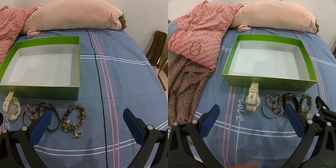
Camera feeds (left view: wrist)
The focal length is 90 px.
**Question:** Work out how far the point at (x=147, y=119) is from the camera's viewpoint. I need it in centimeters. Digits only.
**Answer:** 23.8

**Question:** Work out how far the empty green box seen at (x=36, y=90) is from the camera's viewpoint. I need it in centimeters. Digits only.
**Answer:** 20.0

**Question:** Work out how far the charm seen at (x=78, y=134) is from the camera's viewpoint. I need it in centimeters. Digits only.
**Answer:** 20.8

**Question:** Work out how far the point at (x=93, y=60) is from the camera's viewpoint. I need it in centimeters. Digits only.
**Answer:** 33.7

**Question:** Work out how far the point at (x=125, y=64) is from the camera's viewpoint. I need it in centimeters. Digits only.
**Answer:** 35.0

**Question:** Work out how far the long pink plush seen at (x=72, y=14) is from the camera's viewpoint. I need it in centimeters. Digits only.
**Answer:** 34.2

